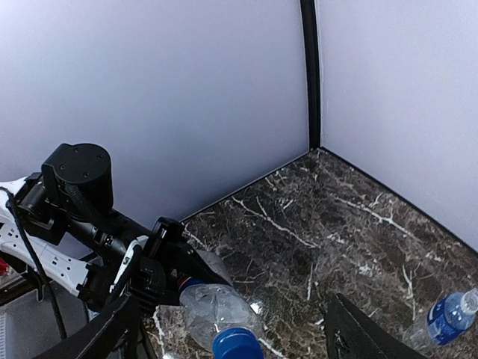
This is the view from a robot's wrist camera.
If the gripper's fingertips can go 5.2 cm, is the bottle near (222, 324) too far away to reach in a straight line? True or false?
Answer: True.
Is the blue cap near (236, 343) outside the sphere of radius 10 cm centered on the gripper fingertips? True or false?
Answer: False.
